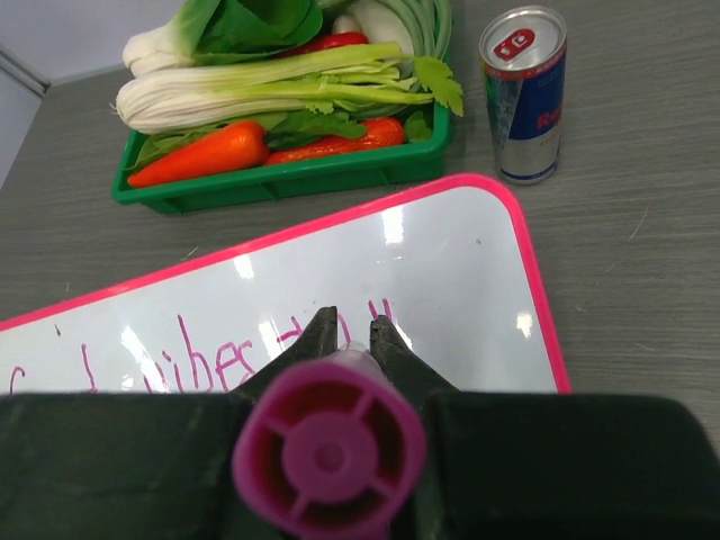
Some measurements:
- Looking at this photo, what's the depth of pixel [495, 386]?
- Somewhere near 19.0 cm.
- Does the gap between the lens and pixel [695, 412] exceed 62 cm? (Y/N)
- N
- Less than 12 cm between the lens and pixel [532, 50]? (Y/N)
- N
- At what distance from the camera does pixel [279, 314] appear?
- 21.7 cm from the camera.
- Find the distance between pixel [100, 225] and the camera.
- It's about 56.3 cm away.
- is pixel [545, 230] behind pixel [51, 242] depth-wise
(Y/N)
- N
